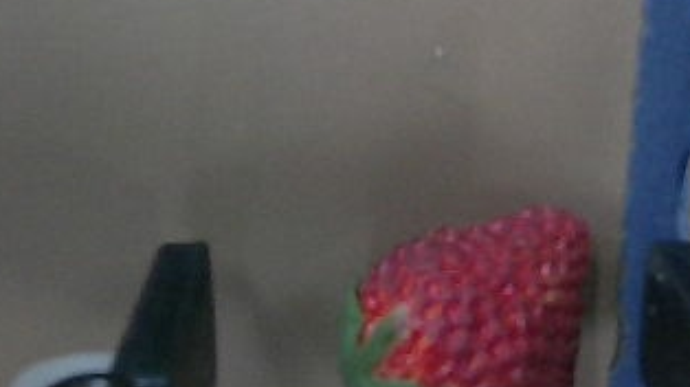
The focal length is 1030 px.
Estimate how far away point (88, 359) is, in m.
0.12
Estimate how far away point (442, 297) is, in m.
0.14
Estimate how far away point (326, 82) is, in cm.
14.8
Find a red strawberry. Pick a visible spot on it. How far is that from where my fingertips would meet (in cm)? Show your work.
Where the fingertips would meet: at (427, 301), depth ≈ 15.9 cm
Red strawberry: at (460, 346), depth ≈ 13.4 cm
Forward = object depth − fingertip depth = 13.4 − 15.9 = -2.5 cm
Right of the fingertips ≈ 0.2 cm
Down from the fingertips ≈ 0.0 cm
Straight-line distance = √(forward² + right² + down²) = √((-2.5)² + 0.2² + 0.0²) = 2.5 cm
